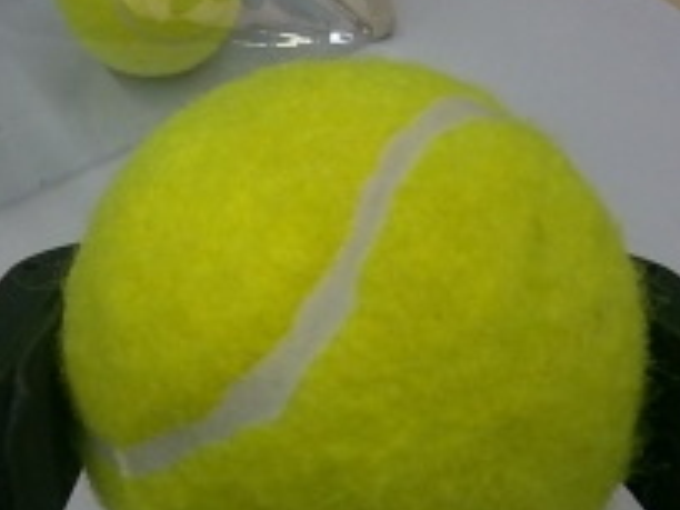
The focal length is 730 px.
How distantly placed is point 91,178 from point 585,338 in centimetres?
21.4

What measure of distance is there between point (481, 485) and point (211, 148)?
0.127 ft

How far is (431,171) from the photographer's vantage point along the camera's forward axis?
0.06m

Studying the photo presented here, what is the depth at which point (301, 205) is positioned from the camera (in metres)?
0.06

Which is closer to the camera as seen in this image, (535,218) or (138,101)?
(535,218)

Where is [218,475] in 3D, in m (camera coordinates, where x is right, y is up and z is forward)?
(-0.011, -0.019, 0.062)

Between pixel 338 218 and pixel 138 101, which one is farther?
pixel 138 101

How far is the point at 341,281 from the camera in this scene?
0.198 ft

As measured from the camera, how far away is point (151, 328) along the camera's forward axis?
2.51 inches

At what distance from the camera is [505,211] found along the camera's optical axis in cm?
6.5

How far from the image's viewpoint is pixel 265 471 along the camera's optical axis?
0.06 m

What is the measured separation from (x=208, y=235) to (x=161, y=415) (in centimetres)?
1.7

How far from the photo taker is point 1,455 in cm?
6.5

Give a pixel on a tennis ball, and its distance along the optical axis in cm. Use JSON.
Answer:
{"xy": [351, 351], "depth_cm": 6.0}

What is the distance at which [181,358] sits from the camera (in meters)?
0.06

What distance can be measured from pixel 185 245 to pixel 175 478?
0.02 m

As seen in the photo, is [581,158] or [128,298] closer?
[128,298]

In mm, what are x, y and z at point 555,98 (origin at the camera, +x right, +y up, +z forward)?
(81, 60, 283)
